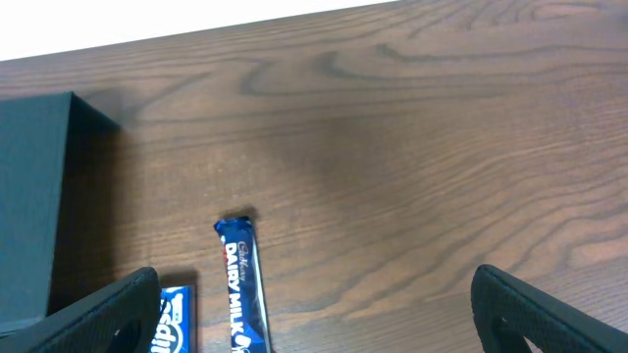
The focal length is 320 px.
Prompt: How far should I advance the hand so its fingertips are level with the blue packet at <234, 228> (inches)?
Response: 6.7in

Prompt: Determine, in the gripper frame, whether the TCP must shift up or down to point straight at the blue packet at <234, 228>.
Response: down

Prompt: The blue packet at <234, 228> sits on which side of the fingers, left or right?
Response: left

